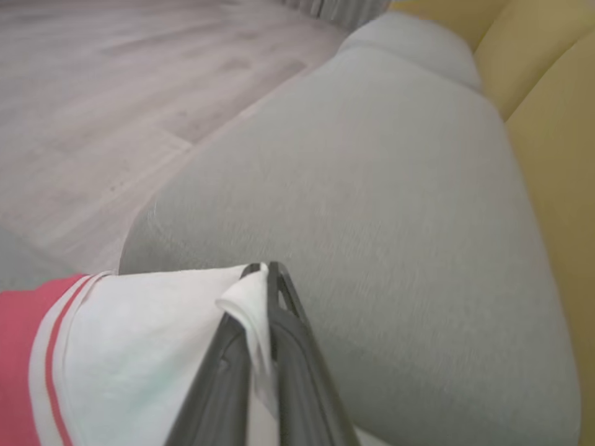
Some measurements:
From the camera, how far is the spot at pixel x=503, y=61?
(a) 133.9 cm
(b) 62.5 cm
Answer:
a
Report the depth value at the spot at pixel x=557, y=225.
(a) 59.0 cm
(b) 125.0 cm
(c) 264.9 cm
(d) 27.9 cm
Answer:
a
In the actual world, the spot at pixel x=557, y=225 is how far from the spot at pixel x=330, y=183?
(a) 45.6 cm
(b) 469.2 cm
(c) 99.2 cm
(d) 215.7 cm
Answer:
a
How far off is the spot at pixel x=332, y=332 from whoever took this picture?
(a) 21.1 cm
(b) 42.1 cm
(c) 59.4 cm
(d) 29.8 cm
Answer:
d
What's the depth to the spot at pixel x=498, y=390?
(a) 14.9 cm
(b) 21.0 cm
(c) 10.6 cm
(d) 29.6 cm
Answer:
d
